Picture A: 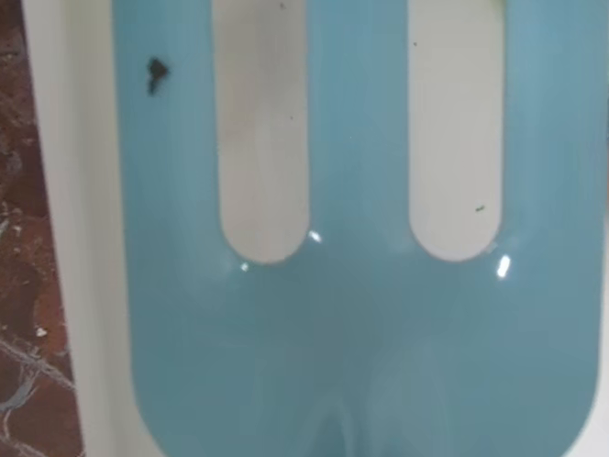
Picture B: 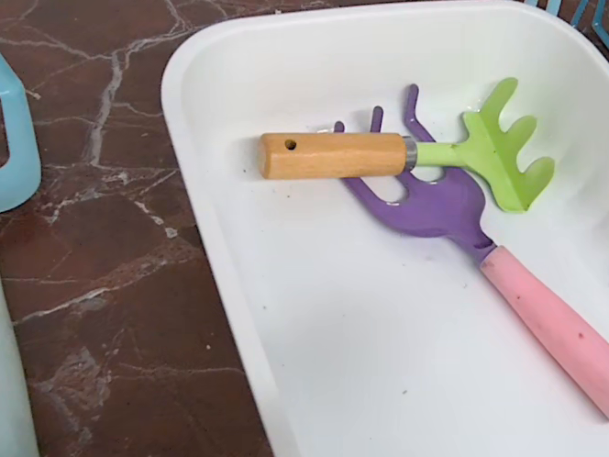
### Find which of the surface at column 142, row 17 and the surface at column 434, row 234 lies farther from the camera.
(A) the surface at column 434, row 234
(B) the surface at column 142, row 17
B

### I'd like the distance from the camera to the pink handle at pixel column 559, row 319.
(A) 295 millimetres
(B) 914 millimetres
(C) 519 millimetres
A

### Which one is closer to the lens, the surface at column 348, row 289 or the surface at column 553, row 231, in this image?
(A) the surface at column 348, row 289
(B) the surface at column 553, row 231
A

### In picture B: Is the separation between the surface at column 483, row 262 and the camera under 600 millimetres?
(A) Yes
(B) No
A

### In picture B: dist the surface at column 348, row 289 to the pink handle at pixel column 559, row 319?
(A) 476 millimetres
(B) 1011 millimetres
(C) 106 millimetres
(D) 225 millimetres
C

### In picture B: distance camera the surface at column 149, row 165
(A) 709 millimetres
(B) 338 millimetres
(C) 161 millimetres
B

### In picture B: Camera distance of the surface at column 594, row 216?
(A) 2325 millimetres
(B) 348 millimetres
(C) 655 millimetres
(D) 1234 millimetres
B

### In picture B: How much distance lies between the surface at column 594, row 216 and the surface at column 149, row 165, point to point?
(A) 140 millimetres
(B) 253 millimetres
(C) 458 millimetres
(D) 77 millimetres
B

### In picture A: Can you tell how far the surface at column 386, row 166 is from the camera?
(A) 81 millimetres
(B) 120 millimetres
A

